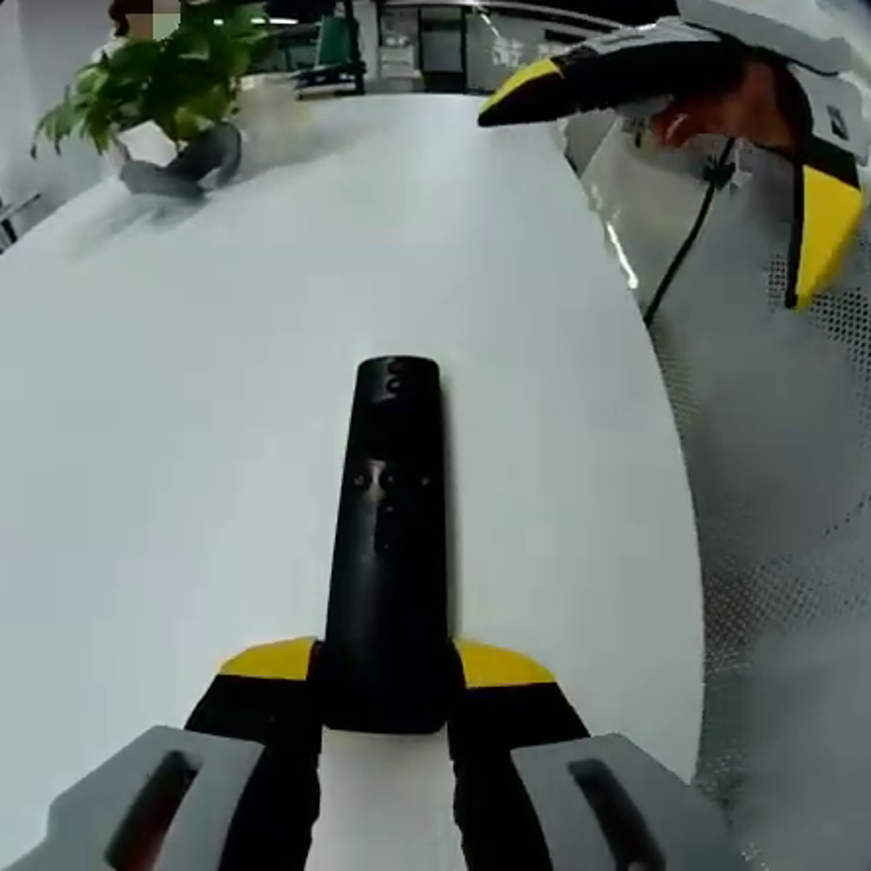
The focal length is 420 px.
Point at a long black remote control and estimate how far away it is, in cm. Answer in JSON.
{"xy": [389, 669], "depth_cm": 9.9}
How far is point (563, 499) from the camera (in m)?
0.159
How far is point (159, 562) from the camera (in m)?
0.151
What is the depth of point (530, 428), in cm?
18.2
